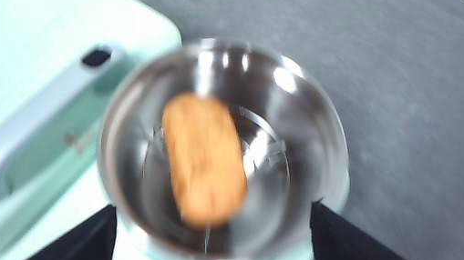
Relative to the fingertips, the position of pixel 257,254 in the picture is lower.
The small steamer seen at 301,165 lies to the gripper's right.
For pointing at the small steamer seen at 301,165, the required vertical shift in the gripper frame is down.
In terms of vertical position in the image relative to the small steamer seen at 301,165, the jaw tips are further down.
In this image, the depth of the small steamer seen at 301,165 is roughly 11.8 inches.
